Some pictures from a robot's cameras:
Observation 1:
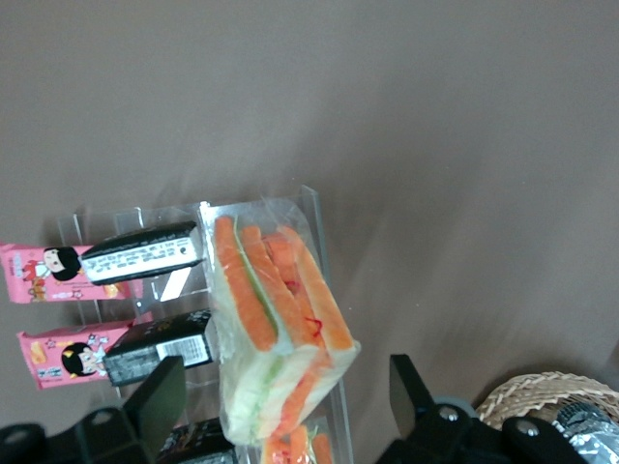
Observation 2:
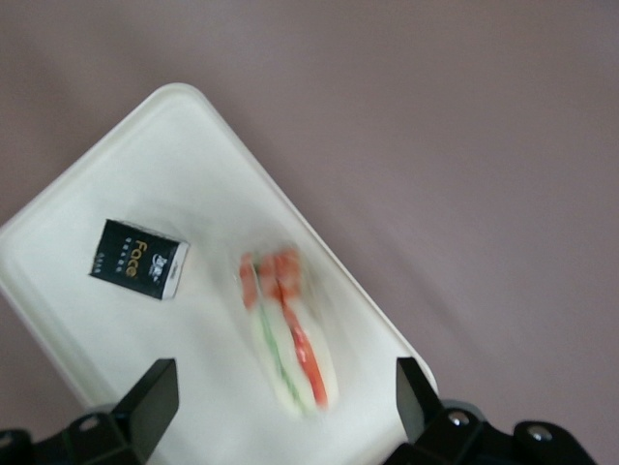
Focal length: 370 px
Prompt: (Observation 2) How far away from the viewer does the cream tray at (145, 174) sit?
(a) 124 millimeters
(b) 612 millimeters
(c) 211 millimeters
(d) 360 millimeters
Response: d

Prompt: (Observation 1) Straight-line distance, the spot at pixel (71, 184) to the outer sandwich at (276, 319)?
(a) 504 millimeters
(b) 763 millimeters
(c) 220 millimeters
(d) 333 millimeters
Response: d

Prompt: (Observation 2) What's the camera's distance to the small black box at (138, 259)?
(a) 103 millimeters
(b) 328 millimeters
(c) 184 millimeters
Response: b

